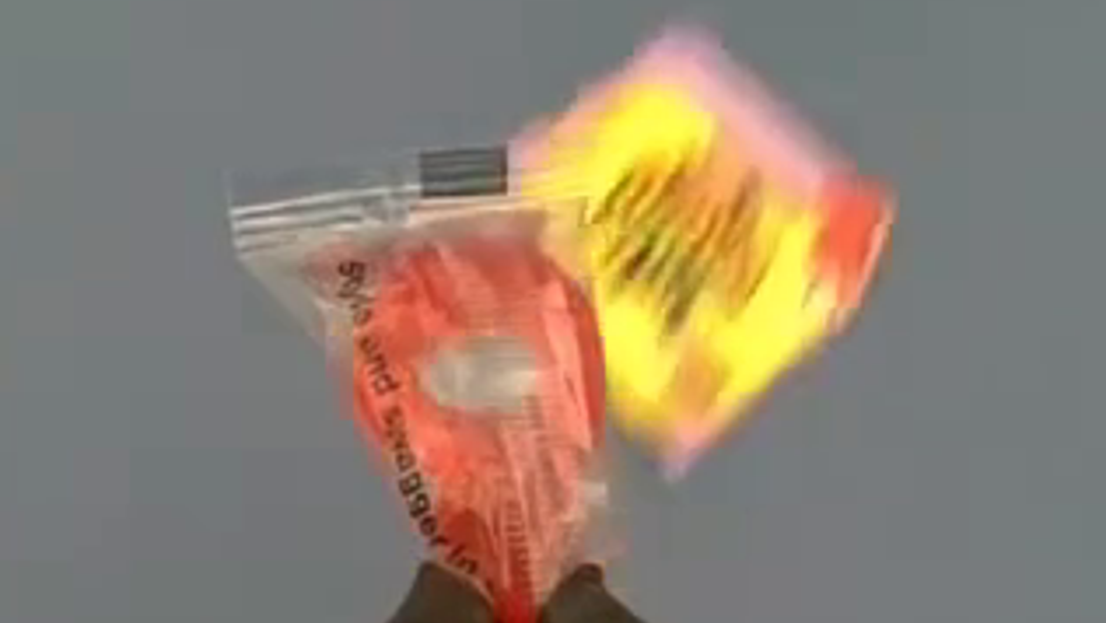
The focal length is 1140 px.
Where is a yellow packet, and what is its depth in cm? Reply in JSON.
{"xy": [726, 225], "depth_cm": 24.9}
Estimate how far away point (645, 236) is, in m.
0.246
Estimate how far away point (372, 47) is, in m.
0.270
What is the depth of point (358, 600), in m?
0.225
